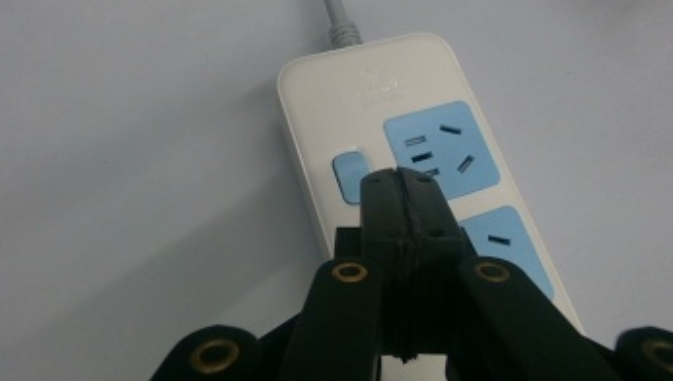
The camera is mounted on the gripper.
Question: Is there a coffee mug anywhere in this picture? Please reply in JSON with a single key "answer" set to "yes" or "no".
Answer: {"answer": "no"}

Question: Which is at less depth: the surface at [516, 191] or the surface at [545, 228]? Answer in a sentence.
Answer: That would be the surface at [516, 191].

Question: Of the surface at [425, 236] and the strip at [411, 98], which has the smaller depth? Tell me briefly.
Answer: The surface at [425, 236], by the look of it.

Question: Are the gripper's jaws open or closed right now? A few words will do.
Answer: Closed together

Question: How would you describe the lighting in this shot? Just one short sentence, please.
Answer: The lighting is rather dim and soft, with faint shadows on the pale surface.

Question: Depth-wise, the blue switch at [349, 177] or the surface at [580, 6]: which comes first? Answer in a sentence.
Answer: The blue switch at [349, 177] is closer.

